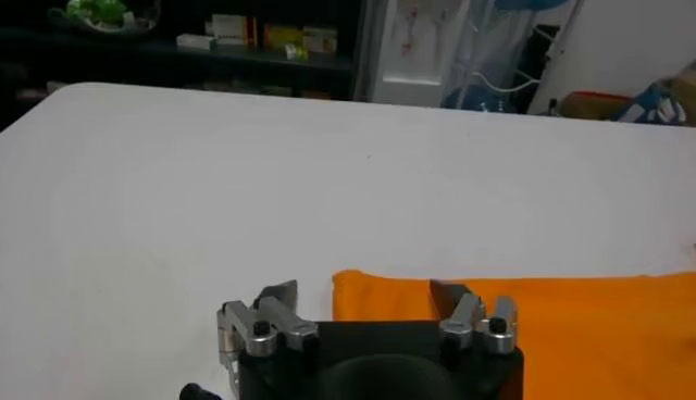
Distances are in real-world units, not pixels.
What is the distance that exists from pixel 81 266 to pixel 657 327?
384 mm

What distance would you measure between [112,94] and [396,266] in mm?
379

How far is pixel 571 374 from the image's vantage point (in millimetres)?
208

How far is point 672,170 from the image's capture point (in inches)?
16.27

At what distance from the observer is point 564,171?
1.262 feet

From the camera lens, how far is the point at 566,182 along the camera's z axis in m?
0.37

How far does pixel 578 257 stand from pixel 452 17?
1.23 metres

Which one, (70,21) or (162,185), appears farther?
(70,21)

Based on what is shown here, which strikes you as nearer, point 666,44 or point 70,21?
point 70,21

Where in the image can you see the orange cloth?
[522, 325]

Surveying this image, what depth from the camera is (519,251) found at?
0.932 ft

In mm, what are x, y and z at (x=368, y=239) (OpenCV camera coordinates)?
(15, 26, 277)

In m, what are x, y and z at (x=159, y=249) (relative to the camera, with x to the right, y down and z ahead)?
(-0.131, 0.030, 0.248)

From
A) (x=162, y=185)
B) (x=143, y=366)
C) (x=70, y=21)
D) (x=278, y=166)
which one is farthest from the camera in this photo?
(x=70, y=21)

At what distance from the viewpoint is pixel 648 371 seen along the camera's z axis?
0.21 meters

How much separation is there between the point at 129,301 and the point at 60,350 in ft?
0.13

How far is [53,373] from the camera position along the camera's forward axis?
181 millimetres

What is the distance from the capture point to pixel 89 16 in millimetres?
1310
